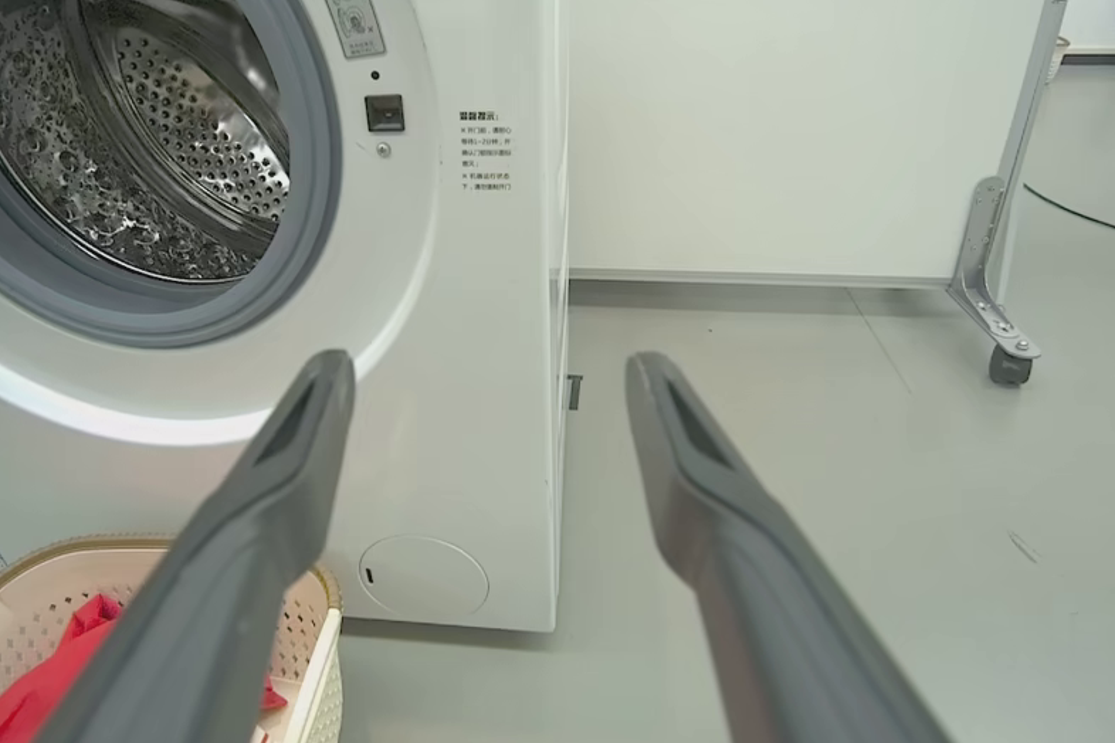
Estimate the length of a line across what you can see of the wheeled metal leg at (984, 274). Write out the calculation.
Physical span ≈ 25.0 cm
Edge pixels: (971, 206), (1006, 385)
Apparent span = sqrt((1006 - 971)^2 + (385 - 206)^2) = 182 px
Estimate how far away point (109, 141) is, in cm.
78.7
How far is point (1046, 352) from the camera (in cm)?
92.6
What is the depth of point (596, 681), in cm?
56.6
